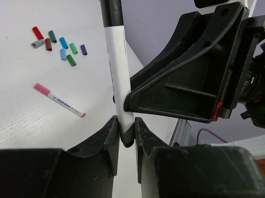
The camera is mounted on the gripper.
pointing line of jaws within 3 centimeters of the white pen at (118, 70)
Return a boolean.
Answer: false
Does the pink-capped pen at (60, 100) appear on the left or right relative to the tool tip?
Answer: For the pink-capped pen at (60, 100), it's left.
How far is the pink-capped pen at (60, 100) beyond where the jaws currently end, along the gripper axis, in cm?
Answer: Estimated 14.3 centimeters.
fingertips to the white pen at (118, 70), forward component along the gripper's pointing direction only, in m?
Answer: About 0.006 meters, forward only.
